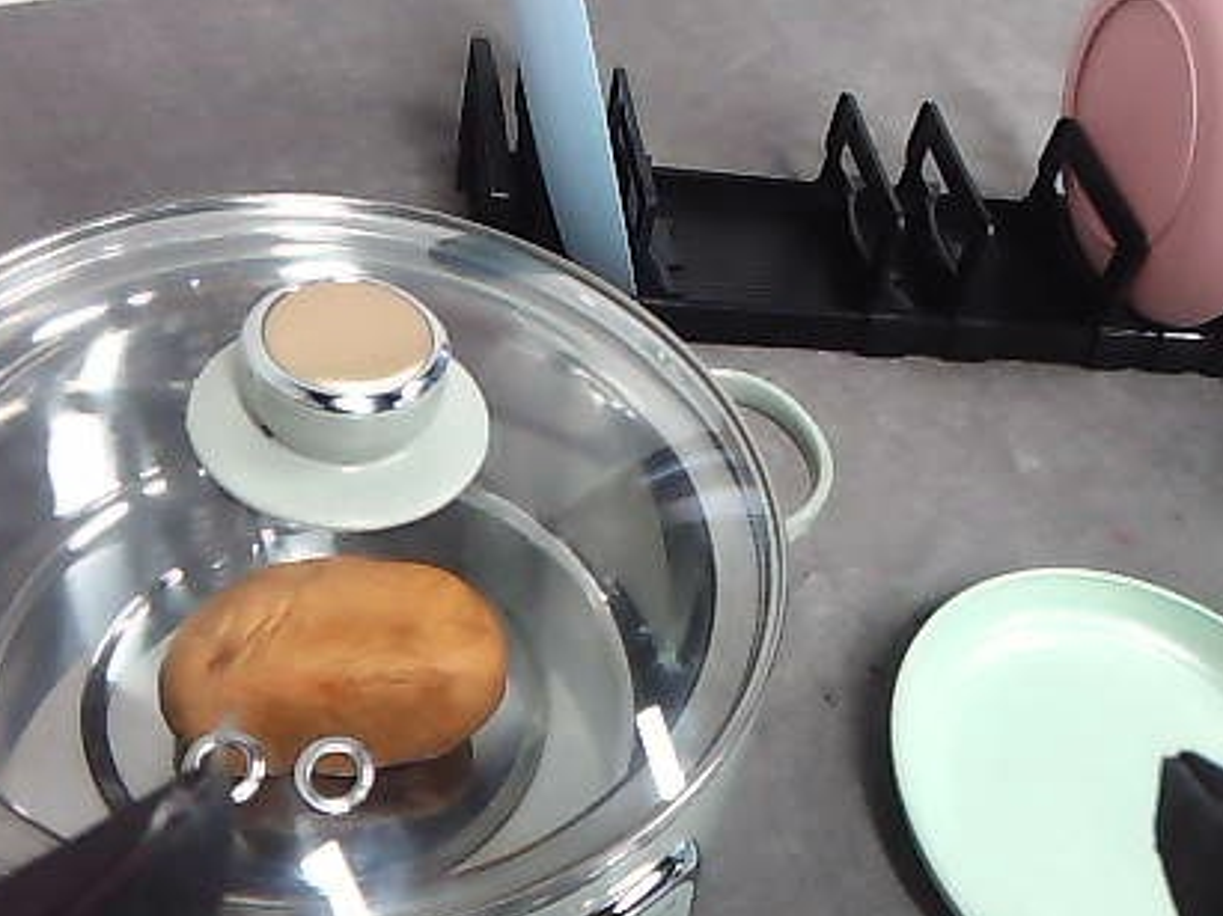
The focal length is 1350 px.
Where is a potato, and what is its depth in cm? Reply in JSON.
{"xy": [388, 652], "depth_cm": 37.7}
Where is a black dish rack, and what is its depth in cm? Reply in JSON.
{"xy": [849, 263], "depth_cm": 69.4}
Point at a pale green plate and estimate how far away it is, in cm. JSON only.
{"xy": [1048, 688], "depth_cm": 54.9}
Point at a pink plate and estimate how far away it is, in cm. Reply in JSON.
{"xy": [1188, 78], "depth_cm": 60.3}
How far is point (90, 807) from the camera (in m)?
0.39
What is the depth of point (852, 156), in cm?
69.6
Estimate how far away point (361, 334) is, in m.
0.32
